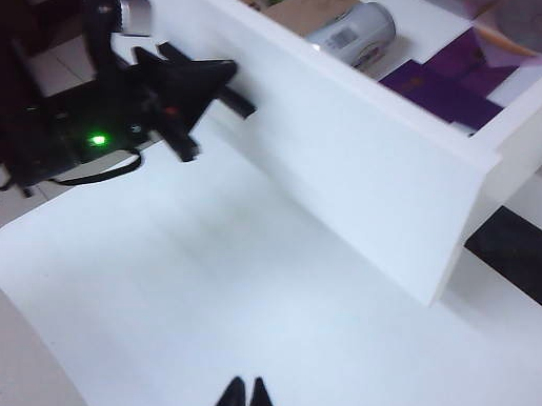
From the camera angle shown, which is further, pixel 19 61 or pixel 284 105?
pixel 284 105

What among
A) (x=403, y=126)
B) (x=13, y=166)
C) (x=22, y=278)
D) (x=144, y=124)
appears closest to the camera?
(x=403, y=126)

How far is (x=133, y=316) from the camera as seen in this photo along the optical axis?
56.3cm

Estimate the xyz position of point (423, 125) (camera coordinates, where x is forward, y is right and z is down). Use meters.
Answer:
(0.305, 0.098, -0.050)

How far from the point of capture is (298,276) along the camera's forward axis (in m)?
0.584

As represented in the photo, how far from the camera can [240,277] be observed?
587mm

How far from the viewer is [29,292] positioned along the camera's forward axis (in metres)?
0.590

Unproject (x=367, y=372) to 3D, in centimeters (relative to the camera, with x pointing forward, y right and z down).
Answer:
(50.8, 10.3, 18.0)

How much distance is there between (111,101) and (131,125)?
2.4 centimetres

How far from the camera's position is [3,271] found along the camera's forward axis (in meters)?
0.611

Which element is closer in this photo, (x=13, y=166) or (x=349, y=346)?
(x=13, y=166)

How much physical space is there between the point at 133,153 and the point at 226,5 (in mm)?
147

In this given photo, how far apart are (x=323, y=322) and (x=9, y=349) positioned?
119.0 cm

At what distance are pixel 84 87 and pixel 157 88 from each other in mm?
53

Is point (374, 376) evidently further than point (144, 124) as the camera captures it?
Yes

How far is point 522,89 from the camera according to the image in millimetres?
494

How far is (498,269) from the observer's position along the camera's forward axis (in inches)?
23.77

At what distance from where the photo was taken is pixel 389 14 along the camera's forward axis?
0.553 m

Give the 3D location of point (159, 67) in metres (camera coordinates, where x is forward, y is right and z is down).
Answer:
(0.400, -0.092, -0.112)

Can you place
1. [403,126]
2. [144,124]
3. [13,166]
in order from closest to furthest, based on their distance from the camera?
[403,126], [13,166], [144,124]

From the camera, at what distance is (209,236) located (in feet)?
2.057

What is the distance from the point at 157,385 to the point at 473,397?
0.327 meters

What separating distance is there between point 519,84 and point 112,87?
16.10 inches
